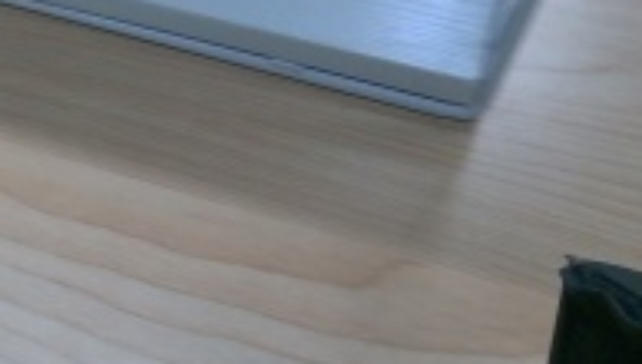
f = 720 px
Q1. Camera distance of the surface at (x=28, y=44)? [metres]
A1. Around 0.225 m

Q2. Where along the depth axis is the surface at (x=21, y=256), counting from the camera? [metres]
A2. Around 0.175 m

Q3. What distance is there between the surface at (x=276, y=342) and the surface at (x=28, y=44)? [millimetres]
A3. Around 130 mm

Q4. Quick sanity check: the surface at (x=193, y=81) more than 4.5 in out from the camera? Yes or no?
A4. Yes

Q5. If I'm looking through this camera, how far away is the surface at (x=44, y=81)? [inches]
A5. Around 8.5 in

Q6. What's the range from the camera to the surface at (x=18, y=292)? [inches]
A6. Around 6.6 in

